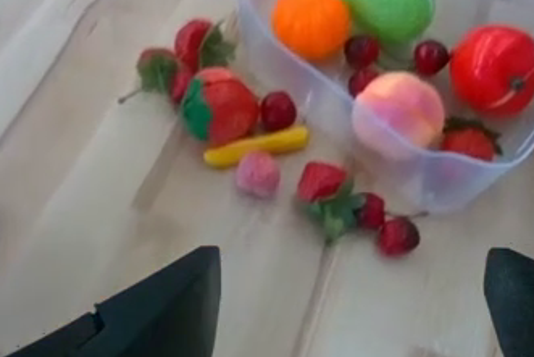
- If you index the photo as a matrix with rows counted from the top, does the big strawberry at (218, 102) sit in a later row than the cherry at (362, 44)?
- Yes
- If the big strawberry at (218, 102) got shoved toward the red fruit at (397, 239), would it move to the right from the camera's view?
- Yes
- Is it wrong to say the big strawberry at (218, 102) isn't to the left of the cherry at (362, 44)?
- Yes
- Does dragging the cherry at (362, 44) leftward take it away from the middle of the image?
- No
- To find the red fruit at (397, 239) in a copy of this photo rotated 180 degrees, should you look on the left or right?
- Left
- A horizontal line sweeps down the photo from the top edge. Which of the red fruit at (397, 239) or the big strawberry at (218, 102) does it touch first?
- The big strawberry
